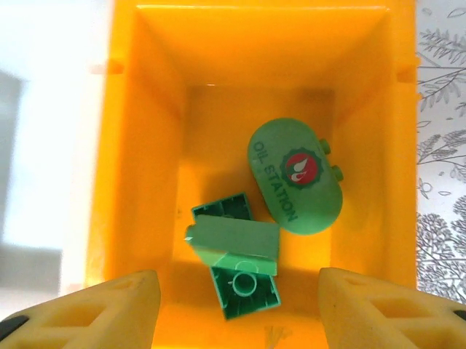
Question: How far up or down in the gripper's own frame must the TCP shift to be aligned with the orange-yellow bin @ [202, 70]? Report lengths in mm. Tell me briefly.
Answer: It's 56 millimetres up in the gripper's frame.

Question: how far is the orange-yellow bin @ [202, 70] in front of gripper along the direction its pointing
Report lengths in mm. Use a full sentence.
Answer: The remaining forward travel before the fingers are even with the orange-yellow bin @ [202, 70] is 107 millimetres.

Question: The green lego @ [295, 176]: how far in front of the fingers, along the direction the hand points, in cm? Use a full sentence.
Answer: The forward distance from the fingertips along the approach axis to the green lego @ [295, 176] is 6.2 centimetres.

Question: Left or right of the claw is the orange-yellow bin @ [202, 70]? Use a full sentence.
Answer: To grasp the orange-yellow bin @ [202, 70], the jaws have to slide left.

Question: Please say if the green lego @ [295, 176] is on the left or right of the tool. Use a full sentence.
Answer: To reach the green lego @ [295, 176], the hand has to go right.

